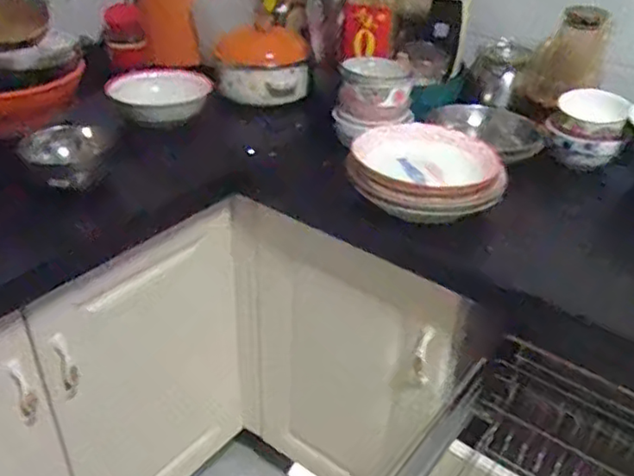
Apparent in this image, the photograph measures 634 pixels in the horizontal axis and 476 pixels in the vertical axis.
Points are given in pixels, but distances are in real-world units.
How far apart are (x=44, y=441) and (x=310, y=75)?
29.50 inches

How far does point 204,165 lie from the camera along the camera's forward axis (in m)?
1.139

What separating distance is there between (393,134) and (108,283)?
1.493 feet

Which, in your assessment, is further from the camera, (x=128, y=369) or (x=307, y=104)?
(x=307, y=104)

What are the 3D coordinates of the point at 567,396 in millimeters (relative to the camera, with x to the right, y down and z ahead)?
(349, 221, 860)

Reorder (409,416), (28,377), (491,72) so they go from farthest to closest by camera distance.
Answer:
(491,72), (409,416), (28,377)

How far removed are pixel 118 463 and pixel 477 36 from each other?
951mm

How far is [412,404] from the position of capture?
918 mm

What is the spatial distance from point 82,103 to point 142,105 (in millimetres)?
226

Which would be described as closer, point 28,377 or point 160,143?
point 28,377

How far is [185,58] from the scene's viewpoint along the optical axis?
1.336 metres

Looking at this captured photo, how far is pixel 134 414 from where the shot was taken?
1061 mm

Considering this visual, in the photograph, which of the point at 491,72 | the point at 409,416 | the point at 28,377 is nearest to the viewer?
the point at 28,377

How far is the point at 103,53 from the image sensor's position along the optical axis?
117.3cm

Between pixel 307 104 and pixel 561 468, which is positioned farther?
pixel 307 104

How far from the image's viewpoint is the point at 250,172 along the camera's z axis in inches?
45.56

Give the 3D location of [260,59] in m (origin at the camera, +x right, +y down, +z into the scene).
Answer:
(-0.103, -0.323, 1.112)

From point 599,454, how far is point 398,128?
0.524 m

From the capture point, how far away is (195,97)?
109.1 cm

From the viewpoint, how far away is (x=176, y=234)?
936 millimetres

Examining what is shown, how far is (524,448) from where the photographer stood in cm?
86.5

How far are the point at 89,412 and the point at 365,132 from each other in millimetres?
605

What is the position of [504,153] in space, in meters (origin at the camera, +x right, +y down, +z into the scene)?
(0.302, -0.137, 0.994)
